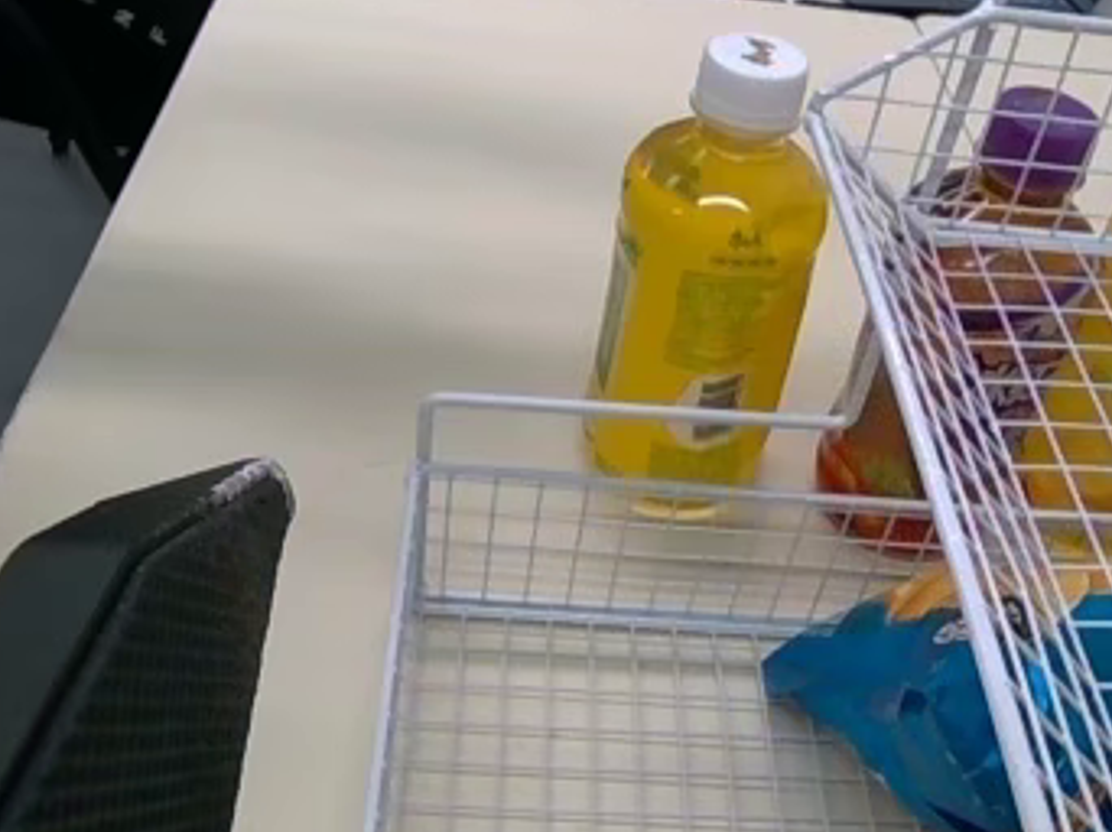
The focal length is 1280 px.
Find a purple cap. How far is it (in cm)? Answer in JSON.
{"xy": [1038, 131], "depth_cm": 29.3}
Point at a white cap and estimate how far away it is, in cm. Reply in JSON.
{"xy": [749, 79], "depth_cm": 32.5}
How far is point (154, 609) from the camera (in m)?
0.07
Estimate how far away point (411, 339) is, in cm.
45.6
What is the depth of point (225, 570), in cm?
8.7
